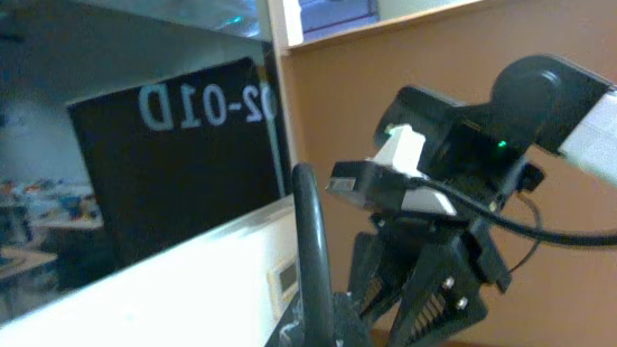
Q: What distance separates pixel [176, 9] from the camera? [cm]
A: roughly 70.0 centimetres
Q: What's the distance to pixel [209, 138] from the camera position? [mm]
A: roughly 761 millimetres
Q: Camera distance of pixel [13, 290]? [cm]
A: roughly 47.5 centimetres
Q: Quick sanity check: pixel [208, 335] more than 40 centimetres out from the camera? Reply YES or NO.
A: YES
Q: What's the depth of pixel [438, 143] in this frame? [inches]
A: roughly 11.7 inches
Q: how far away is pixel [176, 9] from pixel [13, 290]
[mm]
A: roughly 525 millimetres
